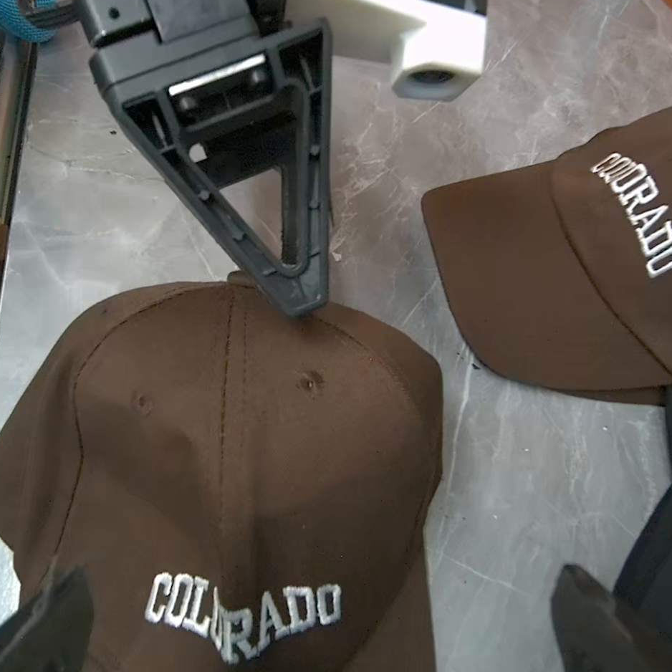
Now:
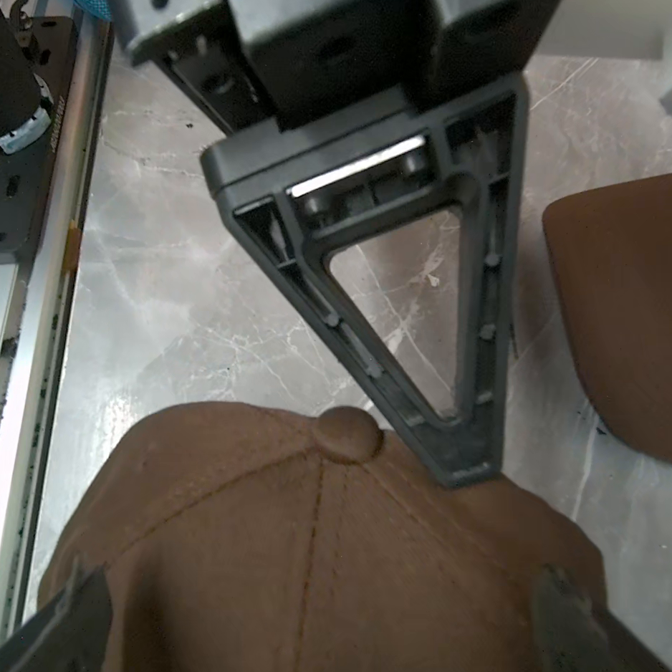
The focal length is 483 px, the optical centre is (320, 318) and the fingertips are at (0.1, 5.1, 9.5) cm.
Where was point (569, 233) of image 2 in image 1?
[440, 211]
